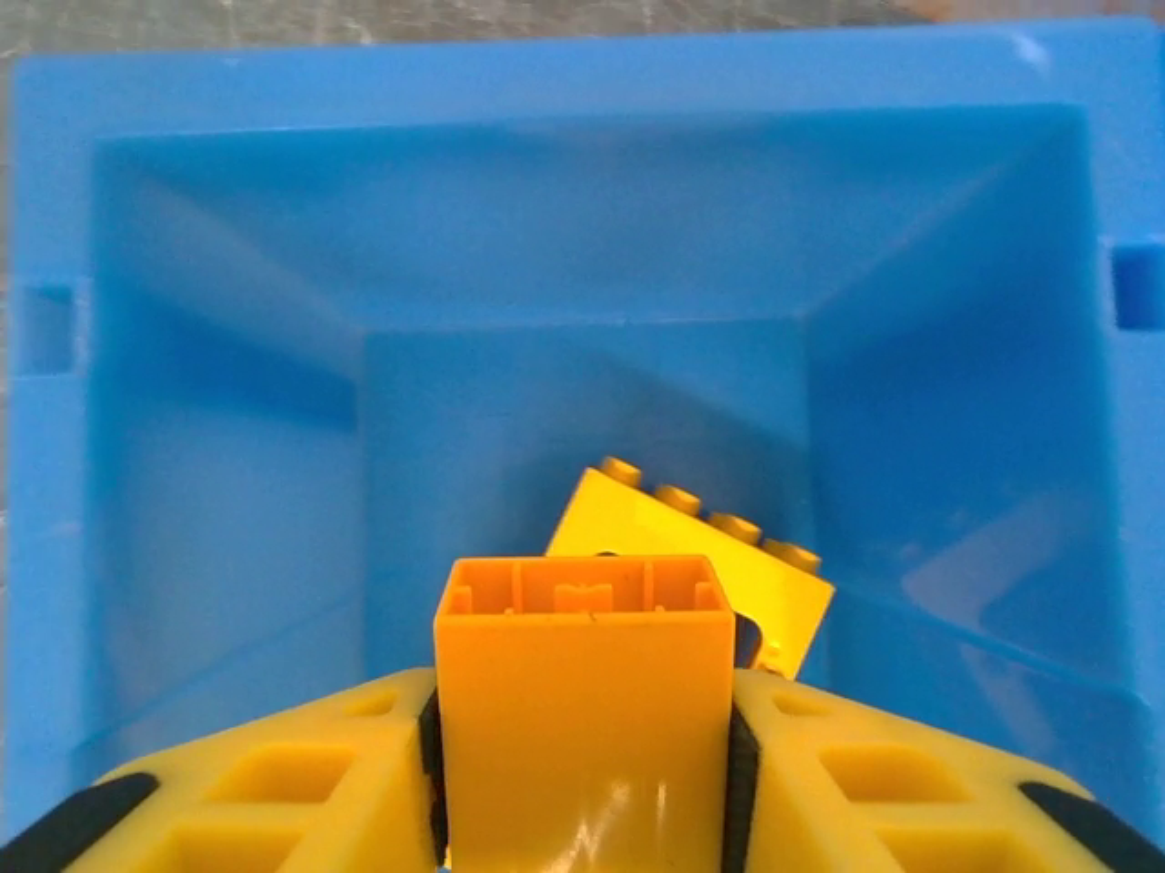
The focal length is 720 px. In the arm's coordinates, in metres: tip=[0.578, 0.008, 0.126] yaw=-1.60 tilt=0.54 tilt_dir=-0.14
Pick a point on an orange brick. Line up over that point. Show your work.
Orange brick: pixel (583, 673)
Where the gripper would land: (582, 703)
Error right in the image ≈ 0.000 m
Error up in the image ≈ 0.007 m
Image right, in the arm's axes = (cos(yaw), sin(yaw)) = (cos(-1.60), sin(-1.60)) = (-0.029, -1.000)
Image up, in the arm's axes = (-sin(yaw), cos(yaw)) = (1.000, -0.029)
Move = error right × image right + error up × image up = 0.000 × (-0.029, -1.000) + 0.007 × (1.000, -0.029) = (0.007, 0.000) m
Target = tip + move = (0.578, 0.008) + (0.007, 0.000) = (0.585, 0.008) m
Length of the move = √(0.007² + 0.000²) = 0.007 m
Lined up to begin with (within 0.02 m)? 0.007 < 0.02, so yes
